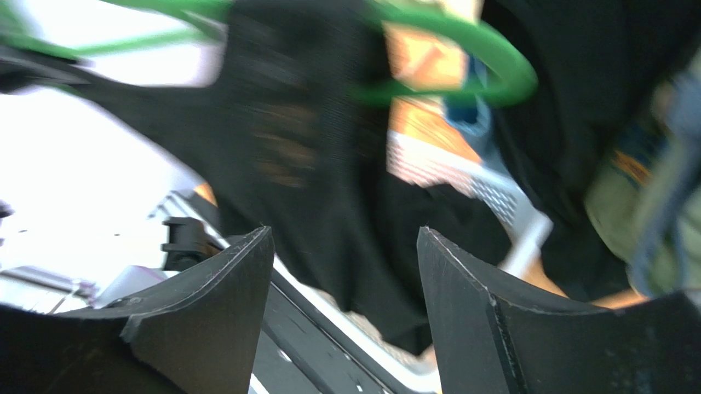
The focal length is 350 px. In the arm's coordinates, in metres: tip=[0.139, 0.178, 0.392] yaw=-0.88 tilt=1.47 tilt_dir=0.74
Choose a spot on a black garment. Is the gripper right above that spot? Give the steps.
Black garment: pixel (602, 45)
Spot straight below the gripper: (460, 361)
Offset right in the image ≈ 0.144 m
Offset up in the image ≈ 0.121 m
Image right, in the arm's axes = (cos(yaw), sin(yaw)) = (cos(-0.88), sin(-0.88)) = (0.637, -0.771)
Image up, in the arm's axes = (-sin(yaw), cos(yaw)) = (0.771, 0.637)
Move = offset right × image right + offset up × image up = 0.144 × (0.637, -0.771) + 0.121 × (0.771, 0.637) = (0.185, -0.034) m
Target = tip + move = (0.139, 0.178) + (0.185, -0.034) = (0.324, 0.144) m
Length of the move = √(0.185² + (-0.034)²) = 0.188 m
Lined up (within 0.02 m)? 0.188 ≥ 0.02, so no
